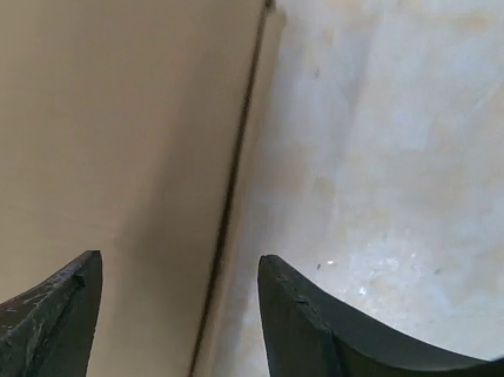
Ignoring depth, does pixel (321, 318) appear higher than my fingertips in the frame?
No
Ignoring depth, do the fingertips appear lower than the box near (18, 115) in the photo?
Yes
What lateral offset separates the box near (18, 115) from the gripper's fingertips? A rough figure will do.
Left by 6 centimetres
